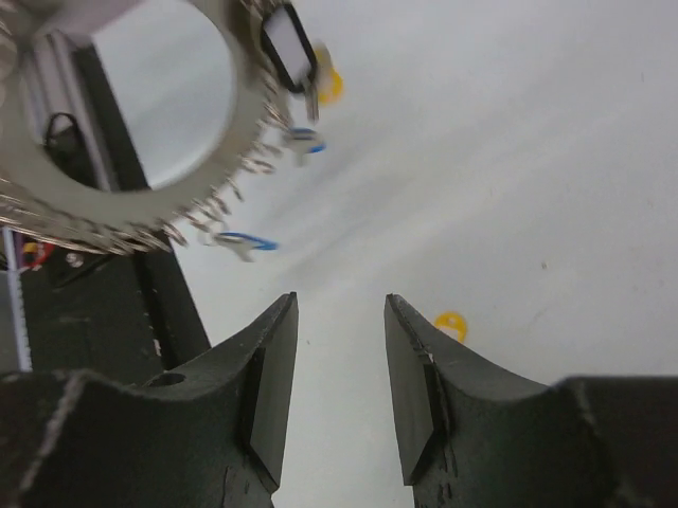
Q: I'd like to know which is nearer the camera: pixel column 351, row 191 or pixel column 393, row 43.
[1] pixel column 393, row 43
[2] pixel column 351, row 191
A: [2]
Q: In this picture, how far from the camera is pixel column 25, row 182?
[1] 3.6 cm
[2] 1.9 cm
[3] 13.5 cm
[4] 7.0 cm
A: [3]
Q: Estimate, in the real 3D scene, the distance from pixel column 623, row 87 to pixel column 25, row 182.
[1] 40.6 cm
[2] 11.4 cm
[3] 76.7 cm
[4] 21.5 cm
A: [1]
